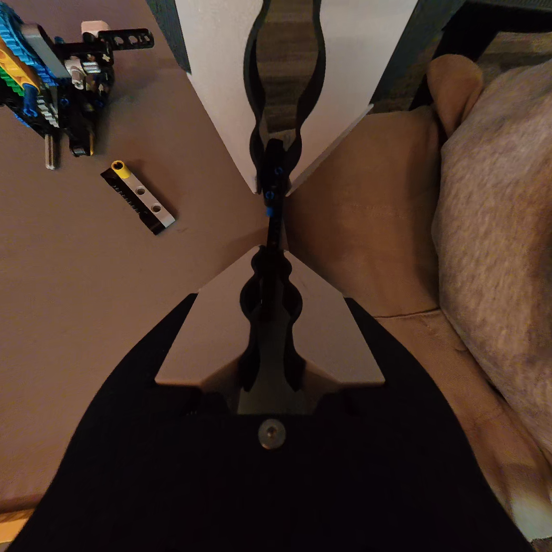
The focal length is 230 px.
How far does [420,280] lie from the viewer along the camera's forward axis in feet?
0.578

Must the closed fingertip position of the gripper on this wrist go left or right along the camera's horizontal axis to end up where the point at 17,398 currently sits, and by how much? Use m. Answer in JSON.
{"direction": "left", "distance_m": 0.140}

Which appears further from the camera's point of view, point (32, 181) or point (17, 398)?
point (32, 181)

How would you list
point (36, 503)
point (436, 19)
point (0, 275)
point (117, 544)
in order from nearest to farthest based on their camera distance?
point (117, 544) → point (436, 19) → point (36, 503) → point (0, 275)

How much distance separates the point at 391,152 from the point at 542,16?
7.73 inches

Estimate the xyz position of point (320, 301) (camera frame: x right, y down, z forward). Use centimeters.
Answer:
(1.8, 1.0, 9.4)

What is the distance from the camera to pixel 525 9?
20.7 centimetres

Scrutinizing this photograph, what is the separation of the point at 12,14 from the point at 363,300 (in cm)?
24.6

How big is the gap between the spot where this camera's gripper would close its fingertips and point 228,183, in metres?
0.062

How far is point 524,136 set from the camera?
0.128m

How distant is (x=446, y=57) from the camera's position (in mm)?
205

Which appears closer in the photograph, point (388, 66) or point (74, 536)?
point (74, 536)

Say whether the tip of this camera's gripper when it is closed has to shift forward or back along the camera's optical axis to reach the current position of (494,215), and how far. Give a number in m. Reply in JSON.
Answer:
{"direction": "back", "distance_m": 0.022}

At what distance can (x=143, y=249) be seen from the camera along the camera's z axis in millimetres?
148

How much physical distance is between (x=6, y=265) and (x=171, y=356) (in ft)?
0.493

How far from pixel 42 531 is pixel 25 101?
0.603 ft

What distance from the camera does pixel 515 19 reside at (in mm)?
214

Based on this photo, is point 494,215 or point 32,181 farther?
point 32,181

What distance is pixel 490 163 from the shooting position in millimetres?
134

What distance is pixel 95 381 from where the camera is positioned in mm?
130

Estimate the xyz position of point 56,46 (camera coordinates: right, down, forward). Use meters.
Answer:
(-0.117, -0.123, 0.124)

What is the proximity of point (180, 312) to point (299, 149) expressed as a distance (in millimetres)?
84

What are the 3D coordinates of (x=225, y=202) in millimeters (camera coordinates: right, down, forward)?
(-35, -51, 160)

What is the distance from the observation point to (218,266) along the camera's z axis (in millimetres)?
150

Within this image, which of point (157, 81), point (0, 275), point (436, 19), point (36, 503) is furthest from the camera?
point (157, 81)

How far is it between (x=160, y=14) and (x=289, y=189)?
0.076 metres

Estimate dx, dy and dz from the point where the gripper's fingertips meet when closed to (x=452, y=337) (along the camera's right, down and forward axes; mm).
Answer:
(123, 57, 9)
